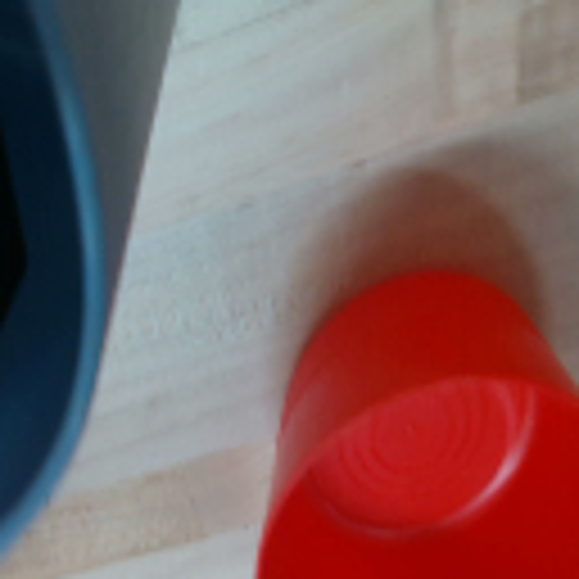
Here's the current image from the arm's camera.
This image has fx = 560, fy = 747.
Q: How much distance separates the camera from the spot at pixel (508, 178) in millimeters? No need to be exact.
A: 166 mm
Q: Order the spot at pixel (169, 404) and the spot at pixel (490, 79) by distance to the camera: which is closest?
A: the spot at pixel (490, 79)
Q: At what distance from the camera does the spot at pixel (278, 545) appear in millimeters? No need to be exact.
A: 189 mm
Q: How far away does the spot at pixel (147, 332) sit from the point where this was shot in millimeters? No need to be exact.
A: 183 mm
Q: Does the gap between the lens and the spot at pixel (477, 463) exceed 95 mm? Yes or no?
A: yes
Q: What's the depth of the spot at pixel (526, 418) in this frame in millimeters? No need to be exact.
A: 199 mm
